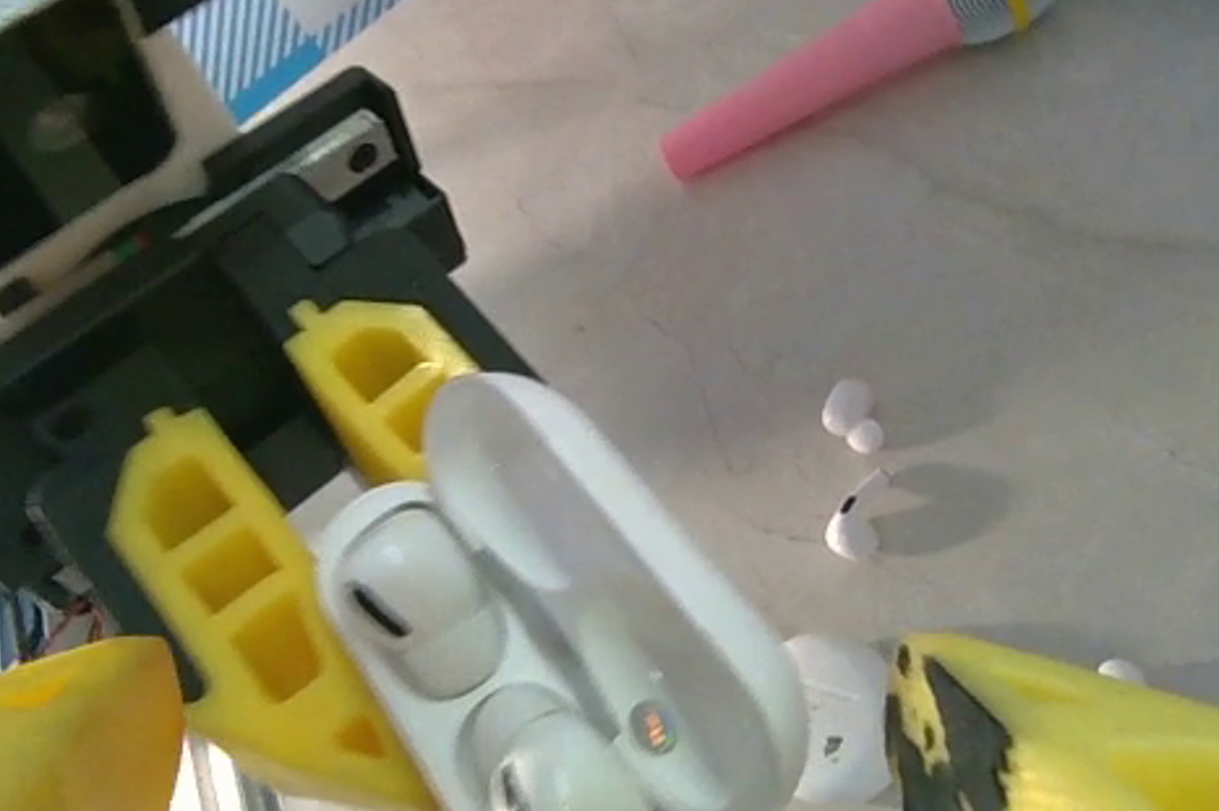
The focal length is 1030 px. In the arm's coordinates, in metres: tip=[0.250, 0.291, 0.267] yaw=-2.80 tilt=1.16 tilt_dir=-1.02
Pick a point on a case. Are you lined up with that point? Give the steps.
Case: pixel (593, 676)
Going straight down, the gripper lands at: (622, 748)
Error right in the image ~ -0.003 m
Error up in the image ~ 0.009 m
Image right, in the arm's axes = (cos(yaw), sin(yaw)) = (cos(-2.80), sin(-2.80)) = (-0.942, -0.335)
Image up, in the arm's axes = (-sin(yaw), cos(yaw)) = (0.335, -0.942)
Move = error right * image right + error up * image up = -0.003 * (-0.942, -0.335) + 0.009 * (0.335, -0.942) = (0.006, -0.007) m
Target = tip + move = (0.250, 0.291) + (0.006, -0.007) = (0.256, 0.284) m
Distance to move = sqrt(0.006**2 + (-0.007)**2) = 0.009 m
Lined up (within 0.02 m)? 0.009 < 0.02, so yes
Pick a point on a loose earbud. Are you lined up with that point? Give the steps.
Loose earbud: pixel (854, 528)
Going straight down, the gripper lands at: (622, 748)
Error right in the image ~ 0.004 m
Error up in the image ~ 0.119 m
Image right, in the arm's axes = (cos(yaw), sin(yaw)) = (cos(-2.80), sin(-2.80)) = (-0.942, -0.335)
Image up, in the arm's axes = (-sin(yaw), cos(yaw)) = (0.335, -0.942)
Move = error right * image right + error up * image up = 0.004 * (-0.942, -0.335) + 0.119 * (0.335, -0.942) = (0.036, -0.113) m
Target = tip + move = (0.250, 0.291) + (0.036, -0.113) = (0.286, 0.178) m
Distance to move = sqrt(0.036**2 + (-0.113)**2) = 0.119 m
Lined up (within 0.02 m)? 0.119 >= 0.02, so no
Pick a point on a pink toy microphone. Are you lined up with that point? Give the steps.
Pink toy microphone: pixel (867, 40)
Going straight down, the gripper lands at: (622, 748)
Error right in the image ~ 0.054 m
Error up in the image ~ 0.316 m
Image right, in the arm's axes = (cos(yaw), sin(yaw)) = (cos(-2.80), sin(-2.80)) = (-0.942, -0.335)
Image up, in the arm's axes = (-sin(yaw), cos(yaw)) = (0.335, -0.942)
Move = error right * image right + error up * image up = 0.054 * (-0.942, -0.335) + 0.316 * (0.335, -0.942) = (0.055, -0.316) m
Target = tip + move = (0.250, 0.291) + (0.055, -0.316) = (0.305, -0.025) m
Distance to move = sqrt(0.055**2 + (-0.316)**2) = 0.321 m
Lined up (within 0.02 m)? 0.321 >= 0.02, so no
